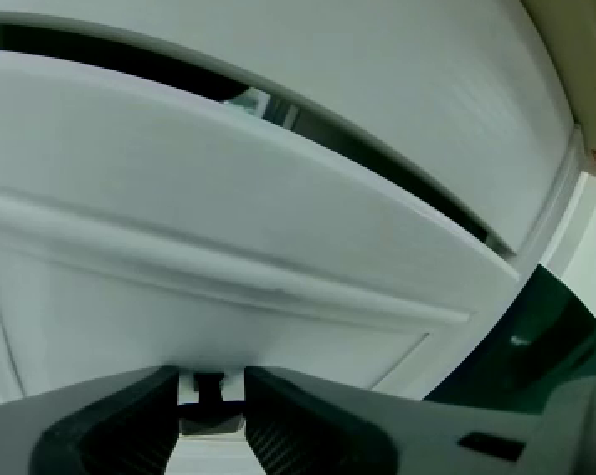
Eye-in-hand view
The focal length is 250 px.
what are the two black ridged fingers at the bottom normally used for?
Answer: gripping and holding things
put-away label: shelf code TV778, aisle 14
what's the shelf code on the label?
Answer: TV778
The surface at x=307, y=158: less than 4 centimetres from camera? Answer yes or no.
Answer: no
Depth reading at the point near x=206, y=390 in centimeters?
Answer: 9.0 centimetres
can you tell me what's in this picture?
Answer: a close-up of white cabinet fronts with a dark gap between them, a gripper at the bottom and something dark green and shiny on the right.
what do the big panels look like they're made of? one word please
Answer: wood
